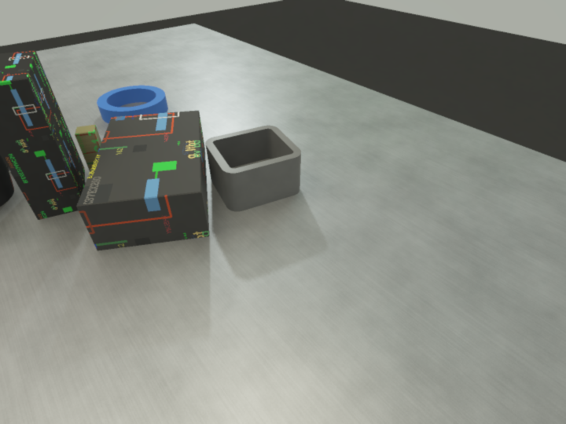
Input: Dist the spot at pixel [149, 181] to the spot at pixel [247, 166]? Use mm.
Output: 97 millimeters.
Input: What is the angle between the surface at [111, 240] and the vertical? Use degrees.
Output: 0°.
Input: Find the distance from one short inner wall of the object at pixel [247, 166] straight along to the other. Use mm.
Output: 74 millimeters.
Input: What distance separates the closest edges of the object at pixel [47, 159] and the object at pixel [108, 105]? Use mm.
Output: 119 millimeters.
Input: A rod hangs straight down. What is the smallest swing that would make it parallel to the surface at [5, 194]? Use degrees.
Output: 10°.
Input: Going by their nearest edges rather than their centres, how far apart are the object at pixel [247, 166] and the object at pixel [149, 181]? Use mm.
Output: 5 millimeters.
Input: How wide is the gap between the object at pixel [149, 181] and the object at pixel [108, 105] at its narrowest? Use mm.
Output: 92 millimeters.
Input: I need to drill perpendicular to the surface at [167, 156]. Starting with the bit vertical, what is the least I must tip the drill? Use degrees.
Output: 0°.
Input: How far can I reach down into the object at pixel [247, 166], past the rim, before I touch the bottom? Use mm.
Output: 42 millimeters.
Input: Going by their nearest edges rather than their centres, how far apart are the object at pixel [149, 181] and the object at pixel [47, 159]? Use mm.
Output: 25 millimeters.
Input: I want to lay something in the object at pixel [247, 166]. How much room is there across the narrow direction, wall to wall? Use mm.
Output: 66 millimeters.
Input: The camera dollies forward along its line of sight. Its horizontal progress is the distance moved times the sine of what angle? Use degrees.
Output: 50°.
